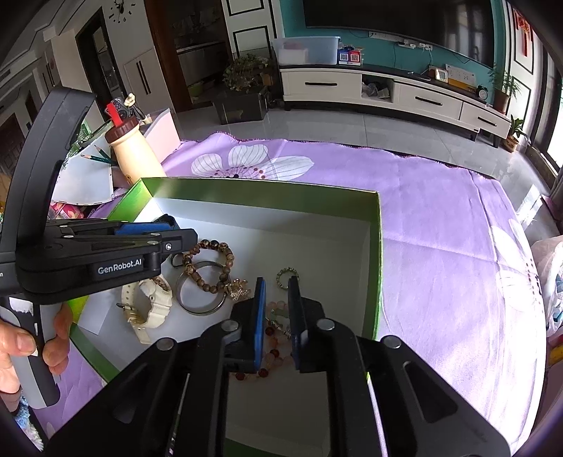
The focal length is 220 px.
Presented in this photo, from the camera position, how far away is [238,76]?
4.790 feet

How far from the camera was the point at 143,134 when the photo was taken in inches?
13.43

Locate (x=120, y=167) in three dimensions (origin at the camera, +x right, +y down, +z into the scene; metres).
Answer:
(-0.264, -0.103, 0.281)

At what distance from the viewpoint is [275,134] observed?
135.4 centimetres

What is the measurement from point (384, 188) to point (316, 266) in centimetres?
15.6

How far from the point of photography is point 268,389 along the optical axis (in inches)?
5.46

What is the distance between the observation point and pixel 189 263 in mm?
215

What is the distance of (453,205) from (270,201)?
0.260 meters

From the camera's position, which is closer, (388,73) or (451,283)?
(451,283)

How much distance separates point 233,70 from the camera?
141.7cm

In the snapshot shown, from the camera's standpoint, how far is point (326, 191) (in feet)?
0.580

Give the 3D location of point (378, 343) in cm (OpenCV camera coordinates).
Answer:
(3.5, 4.1, 6.2)

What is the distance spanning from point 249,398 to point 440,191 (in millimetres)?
350

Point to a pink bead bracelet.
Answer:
(278,351)

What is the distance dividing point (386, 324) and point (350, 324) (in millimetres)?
35

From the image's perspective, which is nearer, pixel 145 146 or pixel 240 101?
pixel 145 146

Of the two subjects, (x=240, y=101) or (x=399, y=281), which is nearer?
(x=399, y=281)

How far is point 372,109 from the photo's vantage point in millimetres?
1379
